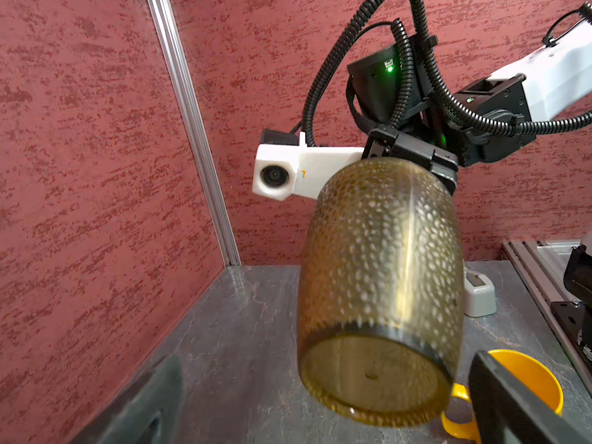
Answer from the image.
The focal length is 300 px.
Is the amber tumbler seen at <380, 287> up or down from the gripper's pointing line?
up
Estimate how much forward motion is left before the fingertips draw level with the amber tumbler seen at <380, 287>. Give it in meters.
0.008 m
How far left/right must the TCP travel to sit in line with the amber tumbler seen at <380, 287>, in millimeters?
right 17 mm
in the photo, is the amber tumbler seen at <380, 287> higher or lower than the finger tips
higher
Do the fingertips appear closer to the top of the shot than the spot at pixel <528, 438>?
yes
